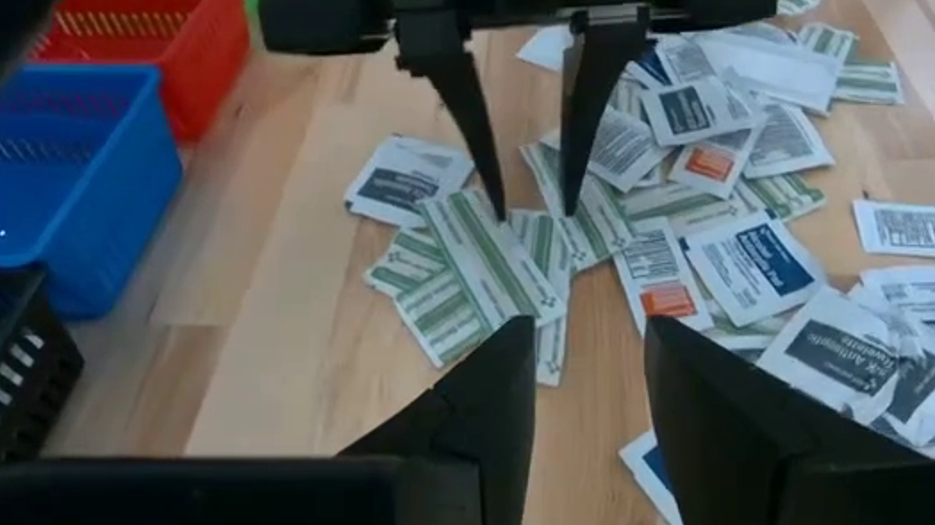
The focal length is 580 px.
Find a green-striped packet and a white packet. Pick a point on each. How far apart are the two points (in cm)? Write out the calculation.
Green-striped packet: pixel (413, 259), depth ≈ 26.7 cm
White packet: pixel (761, 274), depth ≈ 25.9 cm
Offset in the image plane ≈ 15.8 cm
Depth offset = 26.7 - 25.9 = 0.8 cm
Straight-line distance = sqrt(offset in the image plane^2 + depth offset^2) = sqrt(15.8^2 + 0.8^2) = 15.8 cm
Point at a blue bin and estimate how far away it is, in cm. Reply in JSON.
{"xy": [70, 149], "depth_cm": 29.6}
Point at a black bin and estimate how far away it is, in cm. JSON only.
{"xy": [24, 358], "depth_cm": 19.9}
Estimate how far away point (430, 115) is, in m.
0.329
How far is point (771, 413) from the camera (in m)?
0.068
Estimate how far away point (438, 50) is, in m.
0.207
